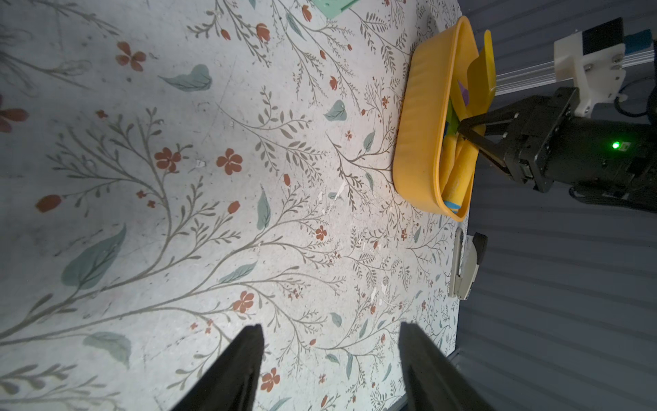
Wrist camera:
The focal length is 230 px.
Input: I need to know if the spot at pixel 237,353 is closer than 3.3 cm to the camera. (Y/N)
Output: N
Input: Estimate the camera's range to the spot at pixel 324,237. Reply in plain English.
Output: Somewhere near 22.4 cm.
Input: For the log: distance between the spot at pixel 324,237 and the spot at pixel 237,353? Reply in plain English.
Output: About 15.2 cm.
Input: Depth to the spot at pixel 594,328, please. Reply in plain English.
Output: The spot at pixel 594,328 sits about 48.0 cm away.
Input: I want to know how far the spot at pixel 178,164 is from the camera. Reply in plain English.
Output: I'd estimate 13.3 cm.
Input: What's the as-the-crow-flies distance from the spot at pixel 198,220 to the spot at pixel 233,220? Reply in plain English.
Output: Somewhere around 2.2 cm.
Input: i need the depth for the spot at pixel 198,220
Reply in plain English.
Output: 14.3 cm.
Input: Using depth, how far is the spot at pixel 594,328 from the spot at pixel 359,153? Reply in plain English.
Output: Roughly 64.1 cm in a straight line.
